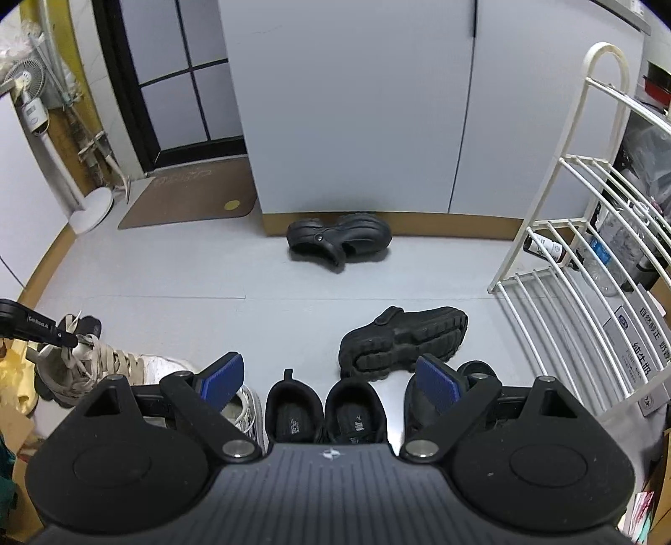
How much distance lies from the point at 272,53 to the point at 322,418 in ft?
2.180

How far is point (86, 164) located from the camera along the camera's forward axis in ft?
3.390

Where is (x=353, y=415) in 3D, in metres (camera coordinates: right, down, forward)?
(0.034, 0.228, 0.510)

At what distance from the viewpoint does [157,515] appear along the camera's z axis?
0.034 m

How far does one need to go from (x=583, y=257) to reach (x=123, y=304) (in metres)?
1.329

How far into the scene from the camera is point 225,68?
898 millimetres

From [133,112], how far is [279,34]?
0.966 metres

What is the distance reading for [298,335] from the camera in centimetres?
66.4

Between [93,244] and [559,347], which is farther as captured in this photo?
[93,244]

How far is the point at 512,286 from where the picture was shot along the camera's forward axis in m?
0.709

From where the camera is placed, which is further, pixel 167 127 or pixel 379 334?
pixel 167 127

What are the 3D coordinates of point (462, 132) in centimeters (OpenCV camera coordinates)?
(27.8, -32.9, 57.8)

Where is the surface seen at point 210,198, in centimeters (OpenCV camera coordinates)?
(-44.2, -31.1, 102.9)

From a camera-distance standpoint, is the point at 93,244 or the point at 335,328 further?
the point at 93,244

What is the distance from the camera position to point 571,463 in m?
0.041

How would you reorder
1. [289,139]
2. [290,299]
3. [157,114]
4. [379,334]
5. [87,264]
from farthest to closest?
1. [157,114]
2. [87,264]
3. [290,299]
4. [289,139]
5. [379,334]

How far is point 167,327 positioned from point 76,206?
104.9cm

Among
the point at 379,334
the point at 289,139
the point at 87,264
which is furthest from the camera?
the point at 87,264

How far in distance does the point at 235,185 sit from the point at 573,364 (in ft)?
3.890

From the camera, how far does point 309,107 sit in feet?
1.858

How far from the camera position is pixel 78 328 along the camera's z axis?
25.70 inches

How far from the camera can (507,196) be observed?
2.250 ft

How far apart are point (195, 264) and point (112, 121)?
91.3 centimetres
